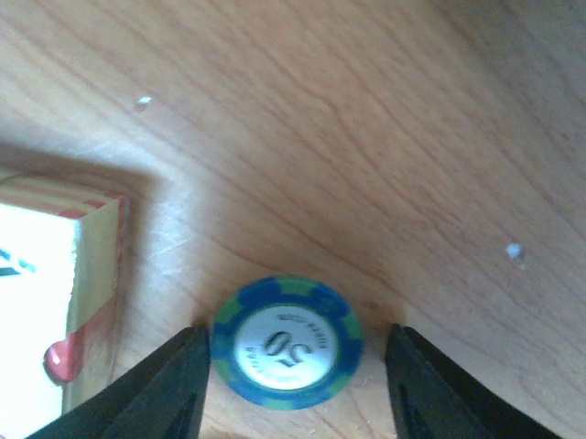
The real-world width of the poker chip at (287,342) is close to thirty-nine millimetres.
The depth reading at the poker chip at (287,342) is ninety-one millimetres.
